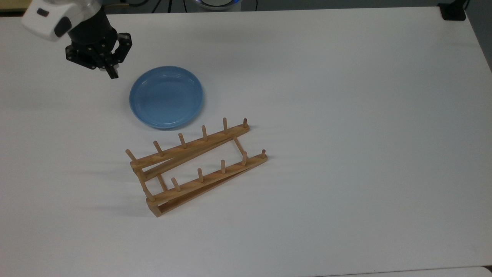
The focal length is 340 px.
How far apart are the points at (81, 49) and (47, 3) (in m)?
0.122
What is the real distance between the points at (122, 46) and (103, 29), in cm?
6.2
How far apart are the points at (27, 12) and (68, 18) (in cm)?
6.2
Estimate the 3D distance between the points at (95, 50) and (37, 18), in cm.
13.2
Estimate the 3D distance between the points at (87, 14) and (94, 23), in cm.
2.8
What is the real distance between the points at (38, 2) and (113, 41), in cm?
14.1
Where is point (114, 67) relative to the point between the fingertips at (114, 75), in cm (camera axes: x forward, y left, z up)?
-2.9, -1.1, 1.2
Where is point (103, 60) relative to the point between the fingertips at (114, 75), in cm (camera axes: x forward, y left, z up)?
-4.1, 0.6, 2.3
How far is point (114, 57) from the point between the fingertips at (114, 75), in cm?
5.5
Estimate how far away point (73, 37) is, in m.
0.598
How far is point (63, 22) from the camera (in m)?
0.531
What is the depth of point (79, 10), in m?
0.540
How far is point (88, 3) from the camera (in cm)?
54.7
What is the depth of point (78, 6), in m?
0.536
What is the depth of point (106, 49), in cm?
65.2
